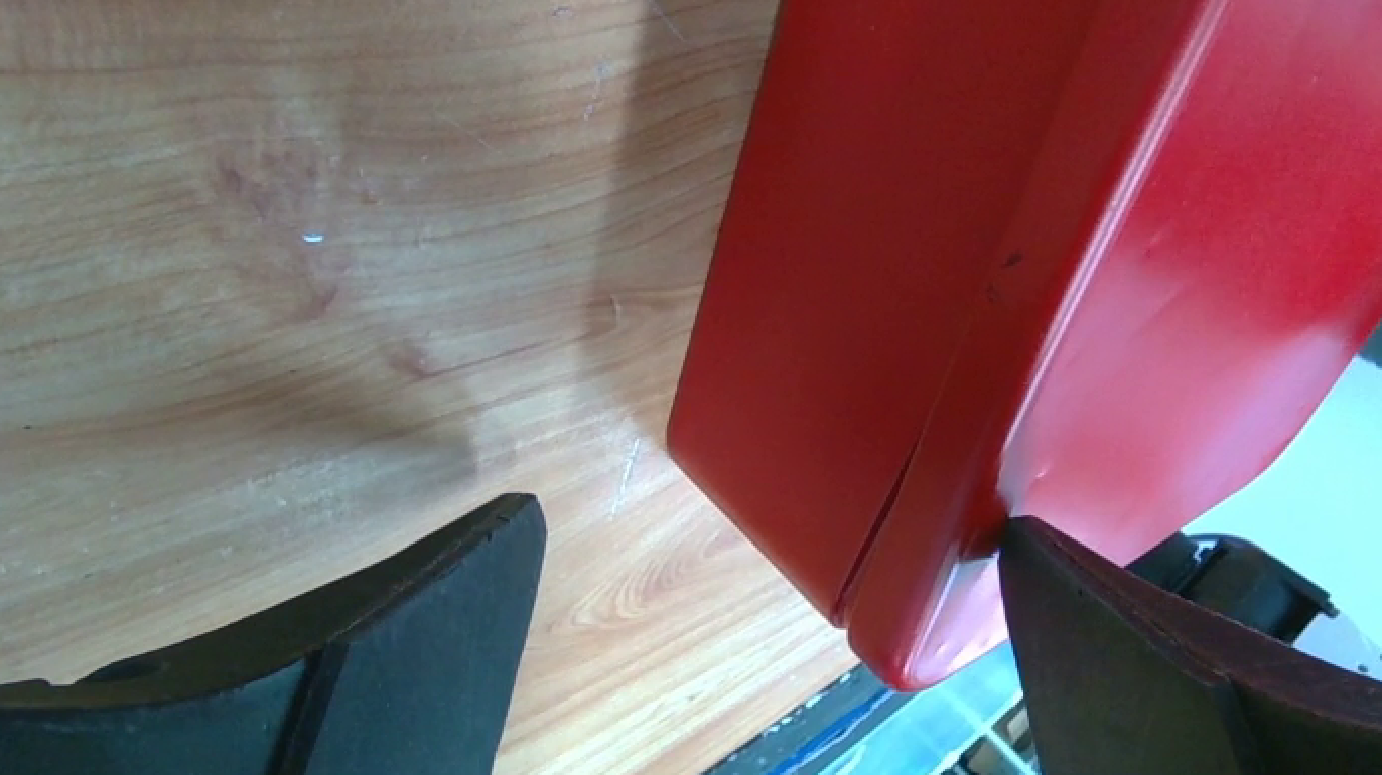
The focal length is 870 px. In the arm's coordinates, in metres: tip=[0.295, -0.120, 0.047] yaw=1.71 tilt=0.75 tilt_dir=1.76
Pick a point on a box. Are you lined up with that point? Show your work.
Box: at (1028, 262)
Going straight down, the gripper lands at: (629, 391)
Offset right in the image ≈ 0.025 m
Offset up in the image ≈ 0.055 m
Image right, in the arm's axes = (cos(yaw), sin(yaw)) = (cos(1.71), sin(1.71)) = (-0.139, 0.990)
Image up, in the arm's axes = (-sin(yaw), cos(yaw)) = (-0.990, -0.139)
Move = offset right · image right + offset up · image up = 0.025 · (-0.139, 0.990) + 0.055 · (-0.990, -0.139) = (-0.058, 0.017) m
Goal = tip + move = (0.295, -0.120) + (-0.058, 0.017) = (0.237, -0.103) m
Distance to move = √((-0.058)² + 0.017²) = 0.060 m
Lined up (within 0.02 m)? 0.060 ≥ 0.02, so no
